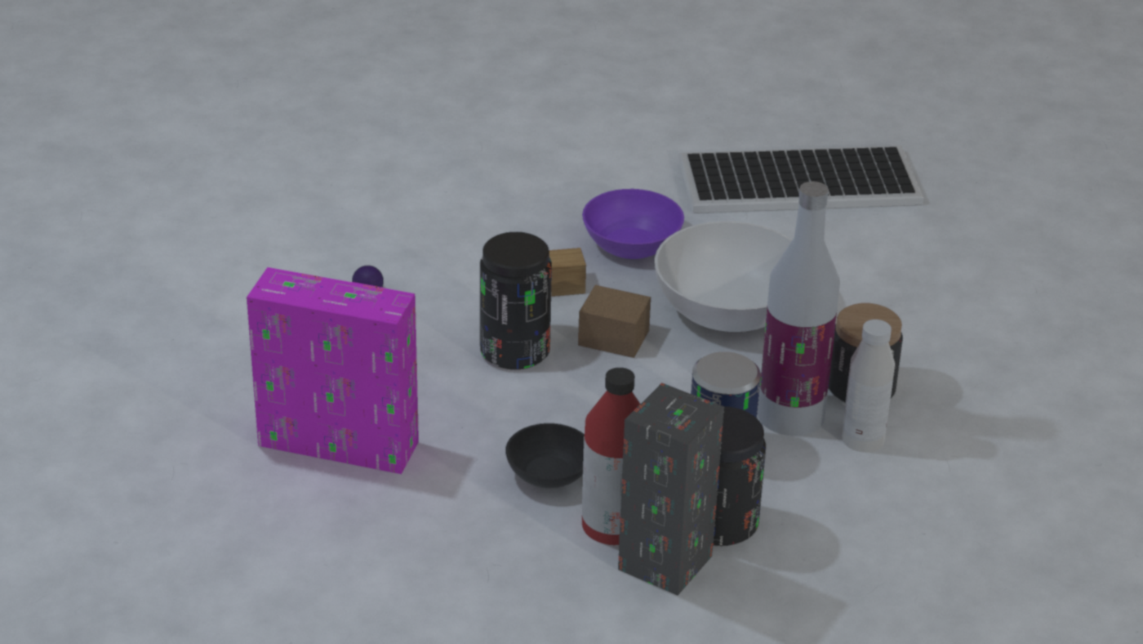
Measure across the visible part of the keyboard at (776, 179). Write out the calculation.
Real size: about 30.1 cm
Edge pixels: (685, 183), (913, 174)
Apparent size = sqrt((913 - 685)^2 + (183 - 174)^2) = 228 px
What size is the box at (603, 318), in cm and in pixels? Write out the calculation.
Real size: about 8.7 cm
Edge pixels: (579, 313), (649, 329)
Apparent size = sqrt((649 - 579)^2 + (329 - 313)^2) = 72 px
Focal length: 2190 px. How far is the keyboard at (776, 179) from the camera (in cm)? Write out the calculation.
Distance from the camera = focal length * real size / apparent size = 2190 * 30.1 / 228 = 289.1 cm
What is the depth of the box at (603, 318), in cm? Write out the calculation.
Distance from the camera = focal length * real size / apparent size = 2190 * 8.7 / 72 = 264.6 cm
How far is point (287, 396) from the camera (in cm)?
235.5
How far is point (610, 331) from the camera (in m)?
2.545
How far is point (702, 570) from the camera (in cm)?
226.1
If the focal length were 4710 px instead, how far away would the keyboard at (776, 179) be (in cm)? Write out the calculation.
Distance from the camera = focal length * real size / apparent size = 4710 * 30.1 / 228 = 621.8 cm
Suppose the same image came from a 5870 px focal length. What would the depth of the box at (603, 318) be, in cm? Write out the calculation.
Distance from the camera = focal length * real size / apparent size = 5870 * 8.7 / 72 = 709.3 cm
